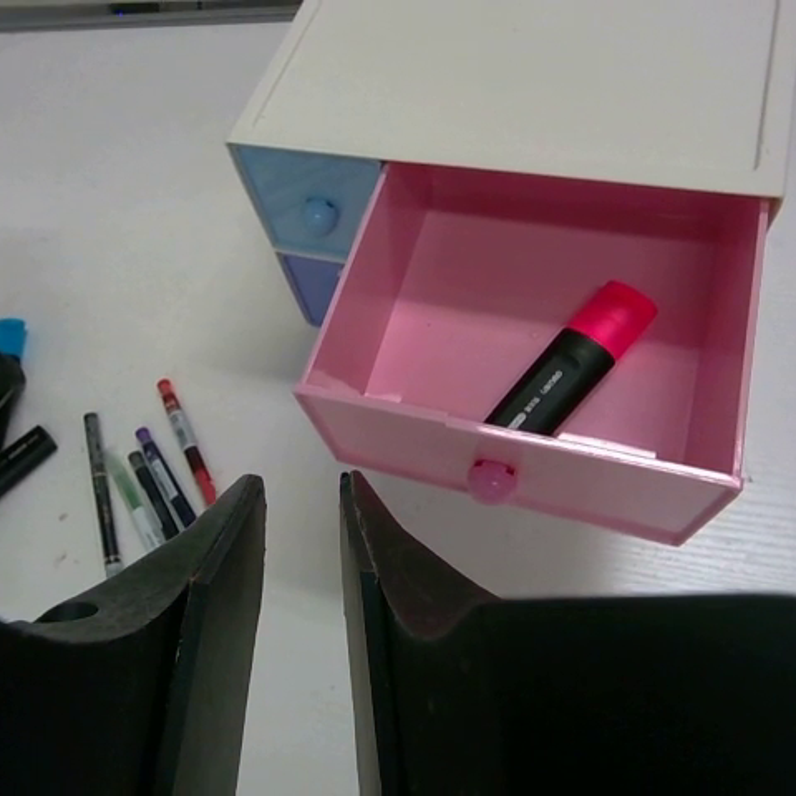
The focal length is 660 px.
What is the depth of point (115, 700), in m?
0.05
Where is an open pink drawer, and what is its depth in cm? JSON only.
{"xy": [521, 466], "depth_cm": 23.6}
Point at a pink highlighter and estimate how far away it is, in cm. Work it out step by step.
Position in the image: (569, 359)
Endpoints: (549, 345), (596, 385)
Size in the image = sqrt((596 - 549)^2 + (385 - 345)^2) = 62 px
Real size ≈ 2.6 cm
Distance = focal length * real size / size in the image = 660 * 2.6 / 62 = 27.7 cm
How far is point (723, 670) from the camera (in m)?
0.03
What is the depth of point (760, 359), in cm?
36.8
